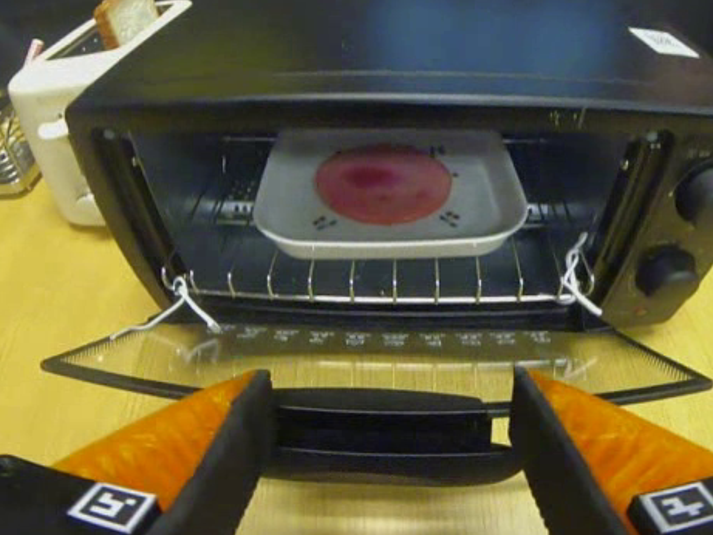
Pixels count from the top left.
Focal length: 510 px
- Depth to the door at (375,361), please.
A: 29.5 cm B: 16.5 cm
- A
- Taking depth into account, what's the distance between the door at (375,361) and the surface at (486,497)?
A: 11.1 cm B: 17.9 cm C: 28.8 cm
- A
- depth check: the surface at (67,101) beyond the surface at (526,76)?
A: No B: Yes
- B
